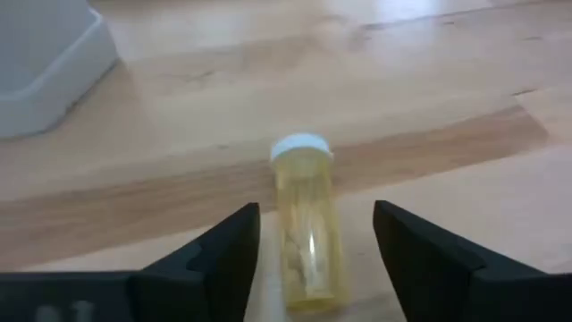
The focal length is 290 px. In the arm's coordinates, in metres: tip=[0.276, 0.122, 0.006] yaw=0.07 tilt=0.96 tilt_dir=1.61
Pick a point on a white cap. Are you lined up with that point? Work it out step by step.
White cap: at (301, 143)
Going straight down, the gripper lands at: (314, 220)
Offset right in the image ≈ -0.005 m
Offset up in the image ≈ 0.026 m
Image right, in the arm's axes = (cos(yaw), sin(yaw)) = (cos(0.07), sin(0.07)) = (0.998, 0.070)
Image up, in the arm's axes = (-sin(yaw), cos(yaw)) = (-0.070, 0.998)
Move = offset right × image right + offset up × image up = -0.005 × (0.998, 0.070) + 0.026 × (-0.070, 0.998) = (-0.007, 0.026) m
Goal = tip + move = (0.276, 0.122) + (-0.007, 0.026) = (0.269, 0.148) m
Distance to move = √((-0.007)² + 0.026²) = 0.027 m
Lined up (within 0.02 m)? 0.027 ≥ 0.02, so no
